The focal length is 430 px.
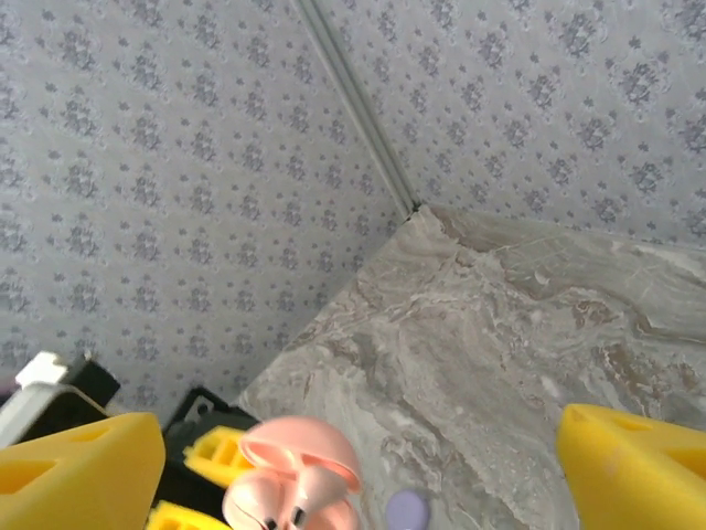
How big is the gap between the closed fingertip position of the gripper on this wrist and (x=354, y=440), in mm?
543

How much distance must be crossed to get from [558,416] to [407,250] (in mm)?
434

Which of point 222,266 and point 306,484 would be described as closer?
point 306,484

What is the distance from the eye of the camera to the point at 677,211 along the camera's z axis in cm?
55.3

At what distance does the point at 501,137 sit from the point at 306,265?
0.43m

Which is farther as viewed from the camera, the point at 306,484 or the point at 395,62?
the point at 395,62

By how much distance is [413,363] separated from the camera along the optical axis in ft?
2.11

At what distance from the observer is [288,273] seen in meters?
0.85

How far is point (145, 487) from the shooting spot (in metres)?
0.09

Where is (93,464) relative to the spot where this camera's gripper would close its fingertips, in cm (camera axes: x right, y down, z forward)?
(-4.5, -0.2, -2.2)

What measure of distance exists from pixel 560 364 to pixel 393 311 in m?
0.29

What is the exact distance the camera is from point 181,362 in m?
0.76

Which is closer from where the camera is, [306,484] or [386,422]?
[306,484]

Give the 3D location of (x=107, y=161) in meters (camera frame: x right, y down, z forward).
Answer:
(-0.362, -0.152, 0.626)

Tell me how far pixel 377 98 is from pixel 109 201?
1.642 ft

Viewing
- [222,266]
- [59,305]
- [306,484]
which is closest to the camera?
[306,484]

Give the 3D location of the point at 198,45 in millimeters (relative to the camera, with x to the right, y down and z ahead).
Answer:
(-242, -340, 661)

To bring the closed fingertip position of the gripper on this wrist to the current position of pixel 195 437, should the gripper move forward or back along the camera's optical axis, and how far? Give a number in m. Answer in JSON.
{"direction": "forward", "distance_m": 0.102}

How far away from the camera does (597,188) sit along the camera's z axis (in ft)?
2.02

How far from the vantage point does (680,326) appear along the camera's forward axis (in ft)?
1.63

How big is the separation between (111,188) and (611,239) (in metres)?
0.74

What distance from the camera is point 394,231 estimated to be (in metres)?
0.99

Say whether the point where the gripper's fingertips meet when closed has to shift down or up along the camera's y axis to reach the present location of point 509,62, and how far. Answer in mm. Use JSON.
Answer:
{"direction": "up", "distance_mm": 307}

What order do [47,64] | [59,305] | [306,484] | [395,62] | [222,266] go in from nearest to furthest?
[306,484]
[47,64]
[59,305]
[395,62]
[222,266]

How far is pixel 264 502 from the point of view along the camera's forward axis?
0.14 m

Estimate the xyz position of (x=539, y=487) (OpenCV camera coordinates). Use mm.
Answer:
(194, 232, 447)

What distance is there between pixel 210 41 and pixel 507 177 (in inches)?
20.82
